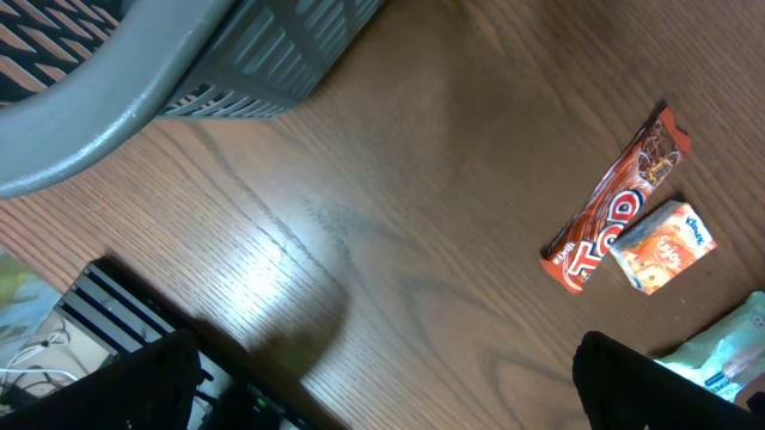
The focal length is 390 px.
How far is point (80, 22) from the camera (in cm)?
26.7
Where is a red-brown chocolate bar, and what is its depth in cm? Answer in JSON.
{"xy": [658, 149], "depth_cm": 33.6}
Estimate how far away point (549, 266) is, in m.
0.355
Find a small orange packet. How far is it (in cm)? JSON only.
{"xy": [667, 240], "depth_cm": 33.3}
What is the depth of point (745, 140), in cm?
35.6
